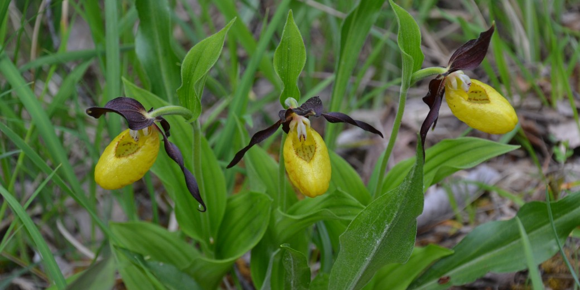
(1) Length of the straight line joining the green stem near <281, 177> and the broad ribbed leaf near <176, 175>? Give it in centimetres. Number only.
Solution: 5.6
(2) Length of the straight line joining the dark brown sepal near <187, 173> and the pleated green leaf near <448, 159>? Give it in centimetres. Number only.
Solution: 11.9
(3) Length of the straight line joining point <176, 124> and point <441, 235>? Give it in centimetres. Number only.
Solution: 16.6
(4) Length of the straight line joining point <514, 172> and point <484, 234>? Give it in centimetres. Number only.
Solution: 11.6
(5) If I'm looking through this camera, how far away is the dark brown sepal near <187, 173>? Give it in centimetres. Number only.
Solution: 28.5
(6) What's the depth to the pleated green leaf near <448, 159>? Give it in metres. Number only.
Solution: 0.317
